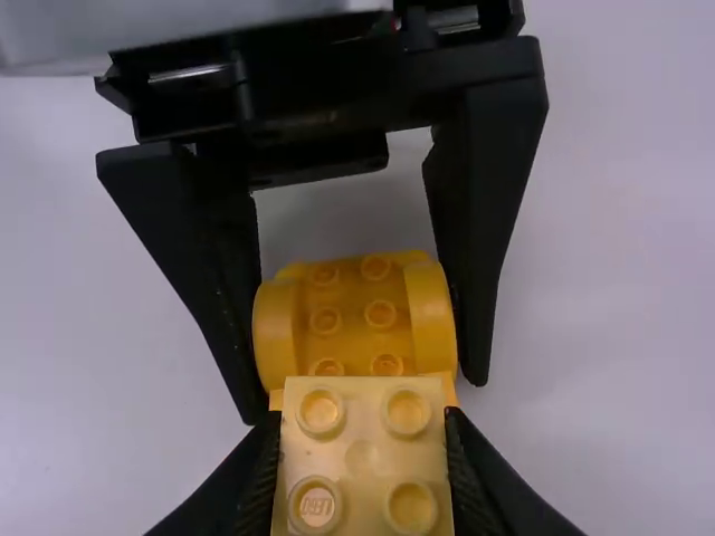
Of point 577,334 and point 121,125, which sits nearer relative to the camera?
point 577,334

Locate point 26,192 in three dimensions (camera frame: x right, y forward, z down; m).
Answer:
(-0.155, 0.202, -0.038)

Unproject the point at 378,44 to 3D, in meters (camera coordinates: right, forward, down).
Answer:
(0.004, 0.094, -0.049)

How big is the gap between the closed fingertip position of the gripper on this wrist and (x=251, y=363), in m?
0.041

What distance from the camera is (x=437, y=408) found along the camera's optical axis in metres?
0.087

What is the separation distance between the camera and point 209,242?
0.345 feet

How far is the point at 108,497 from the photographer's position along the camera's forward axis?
0.130 meters

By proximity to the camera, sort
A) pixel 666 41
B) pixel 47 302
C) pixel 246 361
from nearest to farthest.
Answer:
1. pixel 246 361
2. pixel 47 302
3. pixel 666 41

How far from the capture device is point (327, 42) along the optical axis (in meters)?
0.094

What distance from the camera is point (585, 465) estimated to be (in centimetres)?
12.4

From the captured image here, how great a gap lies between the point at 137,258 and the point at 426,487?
5.83 inches

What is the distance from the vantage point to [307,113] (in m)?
0.097

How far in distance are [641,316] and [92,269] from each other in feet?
0.673

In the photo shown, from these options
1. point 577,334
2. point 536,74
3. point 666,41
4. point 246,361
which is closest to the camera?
point 536,74

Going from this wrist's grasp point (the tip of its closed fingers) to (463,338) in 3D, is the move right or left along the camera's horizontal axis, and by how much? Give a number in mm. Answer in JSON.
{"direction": "right", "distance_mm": 29}

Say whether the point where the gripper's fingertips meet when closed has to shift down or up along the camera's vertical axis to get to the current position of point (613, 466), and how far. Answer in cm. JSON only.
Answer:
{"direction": "down", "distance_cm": 2.0}

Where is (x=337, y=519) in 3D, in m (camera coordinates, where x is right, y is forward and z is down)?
(-0.004, 0.077, 0.044)

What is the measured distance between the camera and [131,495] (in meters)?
0.130

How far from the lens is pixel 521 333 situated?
14.6 centimetres

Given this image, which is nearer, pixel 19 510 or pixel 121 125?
pixel 19 510

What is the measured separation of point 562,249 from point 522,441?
7.2cm

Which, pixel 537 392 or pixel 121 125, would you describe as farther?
pixel 121 125

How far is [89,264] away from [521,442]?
0.173 meters

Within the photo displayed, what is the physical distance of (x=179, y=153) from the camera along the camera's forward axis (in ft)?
0.316

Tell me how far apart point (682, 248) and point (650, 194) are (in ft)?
0.085

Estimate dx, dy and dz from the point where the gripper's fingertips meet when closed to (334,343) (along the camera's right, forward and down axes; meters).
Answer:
(-0.007, 0.025, -0.016)

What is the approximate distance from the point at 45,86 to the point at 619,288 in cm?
30.6
